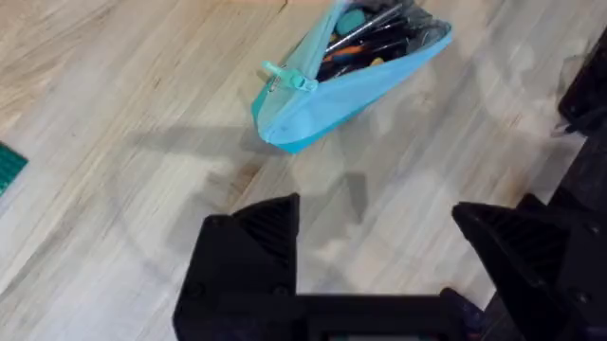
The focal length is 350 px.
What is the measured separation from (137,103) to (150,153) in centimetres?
5.5

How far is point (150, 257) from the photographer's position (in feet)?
1.239

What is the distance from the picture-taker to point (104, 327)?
1.212 ft

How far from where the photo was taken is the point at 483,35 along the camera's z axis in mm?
463

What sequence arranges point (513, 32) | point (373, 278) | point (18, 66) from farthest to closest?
point (513, 32) → point (373, 278) → point (18, 66)

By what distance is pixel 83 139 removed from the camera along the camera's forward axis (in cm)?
36.2

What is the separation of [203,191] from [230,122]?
0.276 feet

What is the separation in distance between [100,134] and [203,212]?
0.443 ft

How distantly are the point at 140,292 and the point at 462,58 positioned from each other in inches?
19.13

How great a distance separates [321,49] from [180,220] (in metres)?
0.235

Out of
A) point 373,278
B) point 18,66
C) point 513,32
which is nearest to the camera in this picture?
point 18,66

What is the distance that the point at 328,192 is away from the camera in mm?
420

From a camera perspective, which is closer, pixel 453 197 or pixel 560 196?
pixel 453 197

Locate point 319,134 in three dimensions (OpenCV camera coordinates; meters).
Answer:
(0.021, -0.045, 0.389)

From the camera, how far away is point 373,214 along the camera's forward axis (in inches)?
17.03

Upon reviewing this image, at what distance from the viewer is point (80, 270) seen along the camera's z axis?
1.192ft

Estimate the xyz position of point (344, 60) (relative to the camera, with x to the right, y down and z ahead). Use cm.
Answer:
(4.9, -12.7, 38.3)

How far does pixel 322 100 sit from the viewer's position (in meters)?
0.338

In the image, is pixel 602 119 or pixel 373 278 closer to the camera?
pixel 373 278

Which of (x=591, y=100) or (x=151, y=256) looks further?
(x=591, y=100)

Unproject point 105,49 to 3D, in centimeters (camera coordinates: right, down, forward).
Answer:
(-20.5, -13.2, 36.4)

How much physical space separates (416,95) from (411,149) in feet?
0.228

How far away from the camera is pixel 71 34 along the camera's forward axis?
35.7 centimetres
